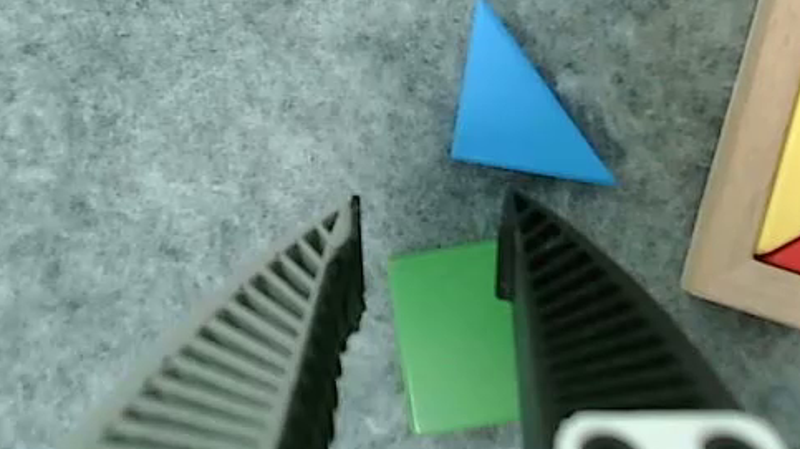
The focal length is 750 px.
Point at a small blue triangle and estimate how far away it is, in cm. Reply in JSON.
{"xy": [514, 125], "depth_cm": 15.6}
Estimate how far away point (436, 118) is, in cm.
16.4
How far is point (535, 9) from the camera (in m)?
0.167
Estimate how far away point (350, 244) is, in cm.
12.1
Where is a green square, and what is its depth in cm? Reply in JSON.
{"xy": [451, 322], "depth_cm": 15.0}
